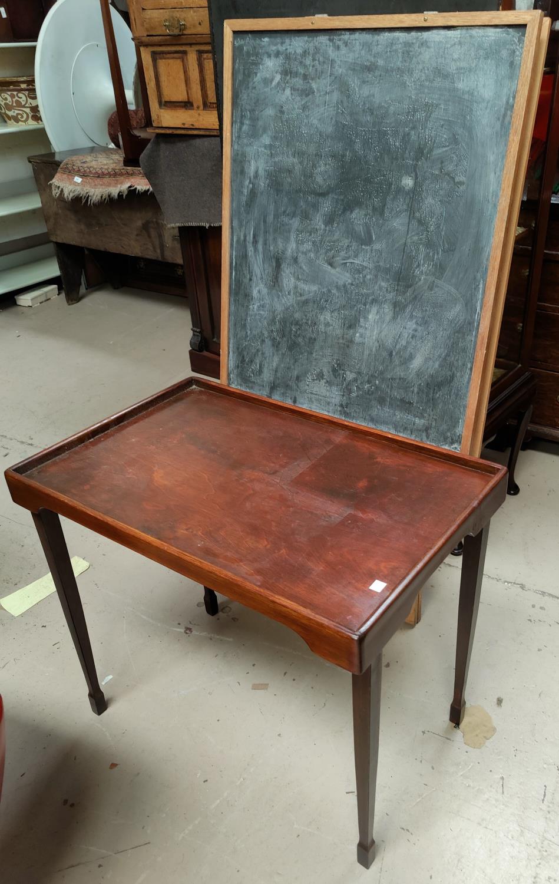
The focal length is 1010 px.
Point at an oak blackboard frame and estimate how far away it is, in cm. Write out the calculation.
Position in the image: (507, 180)
Edges: (383, 17), (479, 452)
Apparent span = √((479 − 383)² + (452 − 17)²) = 445 px
Physical span ≈ 97.8 cm
Depth = focal length × physical span / apparent span = 1010 × 97.8 / 445 = 222.0 cm
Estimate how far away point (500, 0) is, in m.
2.540
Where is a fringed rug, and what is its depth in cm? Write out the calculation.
Position in the image: (97, 178)
Edges: (50, 181), (145, 177)
Apparent span = √((145 − 50)² + (181 − 177)²) = 95 px
Physical span ≈ 44.0 cm
Depth = focal length × physical span / apparent span = 1010 × 44.0 / 95 = 467.8 cm
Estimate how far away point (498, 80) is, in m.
2.128
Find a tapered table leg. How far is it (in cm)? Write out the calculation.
Position in the image: (366, 751)
Edges: (366, 868), (380, 654)
Apparent span = √((380 − 366)² + (868 − 654)²) = 214 px
Physical span ≈ 42.3 cm
Depth = focal length × physical span / apparent span = 1010 × 42.3 / 214 = 199.6 cm
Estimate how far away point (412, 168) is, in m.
2.275
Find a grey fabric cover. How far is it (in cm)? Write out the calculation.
Position in the image: (185, 178)
Edges: (169, 135), (203, 226)
Apparent span = √((203 − 169)² + (226 − 135)²) = 97 px
Physical span ≈ 37.3 cm
Depth = focal length × physical span / apparent span = 1010 × 37.3 / 97 = 388.4 cm
